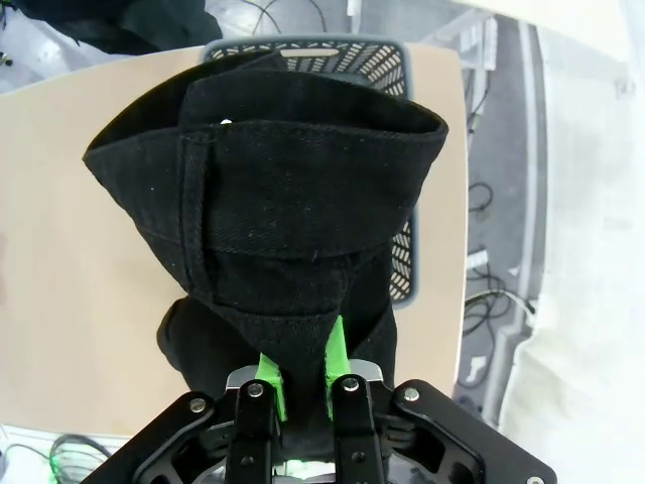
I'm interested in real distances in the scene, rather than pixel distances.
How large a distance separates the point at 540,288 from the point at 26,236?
74.55 inches

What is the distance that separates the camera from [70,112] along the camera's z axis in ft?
1.336

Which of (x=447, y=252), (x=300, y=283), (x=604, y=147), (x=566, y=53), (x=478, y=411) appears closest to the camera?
(x=300, y=283)

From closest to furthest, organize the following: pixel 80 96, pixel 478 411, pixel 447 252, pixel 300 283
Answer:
pixel 300 283
pixel 80 96
pixel 447 252
pixel 478 411

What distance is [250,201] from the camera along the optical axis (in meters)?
0.097

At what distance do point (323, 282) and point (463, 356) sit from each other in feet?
5.901

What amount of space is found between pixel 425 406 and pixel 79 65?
1.591 m

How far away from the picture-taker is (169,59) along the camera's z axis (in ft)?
1.378

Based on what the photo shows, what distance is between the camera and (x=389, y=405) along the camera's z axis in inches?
3.89

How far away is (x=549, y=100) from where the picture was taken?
1390 millimetres

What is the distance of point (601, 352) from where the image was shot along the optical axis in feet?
3.833

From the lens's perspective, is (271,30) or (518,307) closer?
(271,30)

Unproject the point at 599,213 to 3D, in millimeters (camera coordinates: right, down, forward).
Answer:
(1143, -154, 1196)

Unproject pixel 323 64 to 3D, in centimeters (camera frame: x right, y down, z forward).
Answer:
(0.2, -23.4, 42.0)

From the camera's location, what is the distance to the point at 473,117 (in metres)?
1.425

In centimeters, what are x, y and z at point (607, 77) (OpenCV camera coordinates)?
(115.3, -69.9, 102.7)

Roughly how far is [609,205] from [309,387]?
5.117 feet

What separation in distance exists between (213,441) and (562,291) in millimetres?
1733

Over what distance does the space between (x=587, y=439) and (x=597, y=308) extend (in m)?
0.600

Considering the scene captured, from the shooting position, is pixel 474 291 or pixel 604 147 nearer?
pixel 604 147

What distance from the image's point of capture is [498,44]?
136.8 centimetres

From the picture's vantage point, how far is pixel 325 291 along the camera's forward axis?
107mm

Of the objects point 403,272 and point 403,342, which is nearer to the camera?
point 403,272
